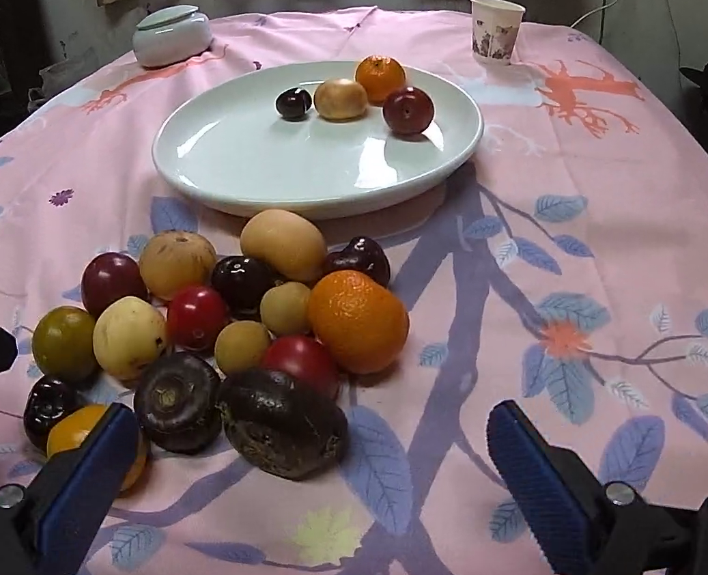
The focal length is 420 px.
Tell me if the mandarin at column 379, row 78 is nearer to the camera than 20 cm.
nope

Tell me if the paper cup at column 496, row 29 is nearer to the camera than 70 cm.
yep

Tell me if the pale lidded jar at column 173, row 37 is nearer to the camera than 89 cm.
yep

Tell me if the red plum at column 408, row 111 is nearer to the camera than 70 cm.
yep

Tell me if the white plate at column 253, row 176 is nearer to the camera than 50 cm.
yep

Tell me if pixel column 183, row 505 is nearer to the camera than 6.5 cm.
nope

